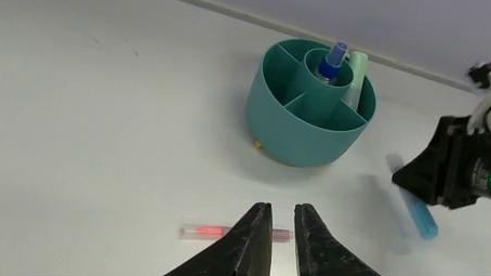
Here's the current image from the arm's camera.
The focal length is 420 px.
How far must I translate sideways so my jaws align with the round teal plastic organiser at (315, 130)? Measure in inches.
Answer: About 1.0 in right, I think.
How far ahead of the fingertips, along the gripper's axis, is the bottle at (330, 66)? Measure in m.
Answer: Approx. 0.300 m.
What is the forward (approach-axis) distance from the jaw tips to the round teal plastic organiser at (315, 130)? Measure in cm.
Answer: Roughly 23.6 cm.
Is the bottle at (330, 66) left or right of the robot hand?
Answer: Should be right.
